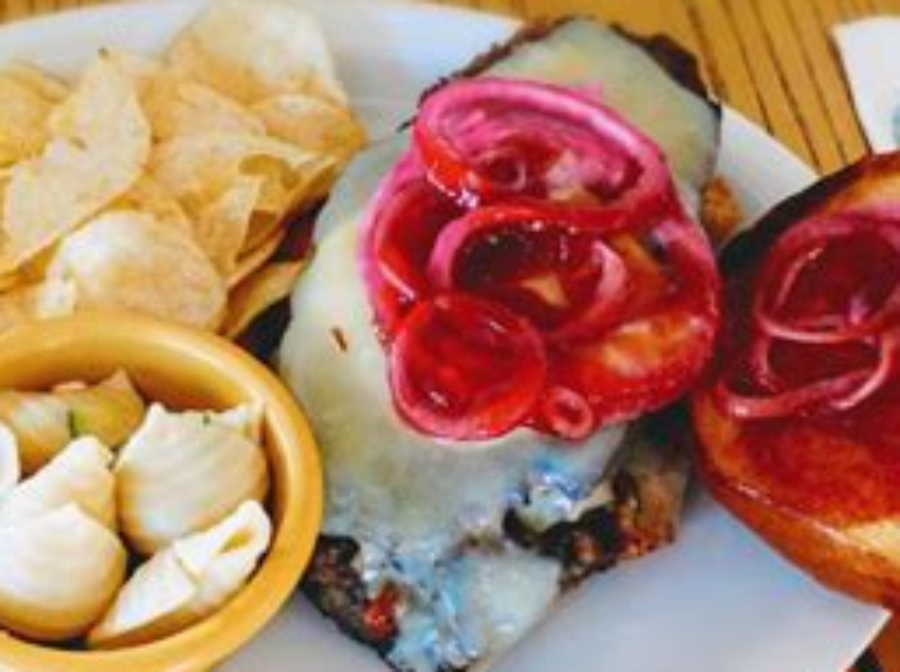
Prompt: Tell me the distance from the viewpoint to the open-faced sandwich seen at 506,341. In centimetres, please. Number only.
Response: 60.8

